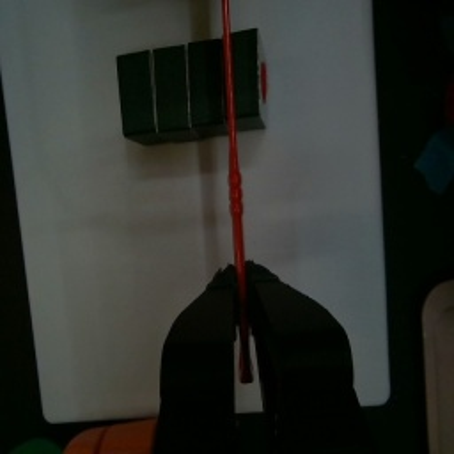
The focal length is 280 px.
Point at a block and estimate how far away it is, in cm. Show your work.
Position in the image: (135, 71)
Opposite edges: (121, 100), (153, 96)
Span in pixels = √((153 − 121)² + (100 − 96)²) = 32 px
True span ≈ 1.8 cm
Depth = focal length × true span / span in pixels = 280 × 1.8 / 32 = 15.8 cm
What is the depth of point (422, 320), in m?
0.176
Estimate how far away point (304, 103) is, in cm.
17.6
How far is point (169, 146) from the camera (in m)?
0.185
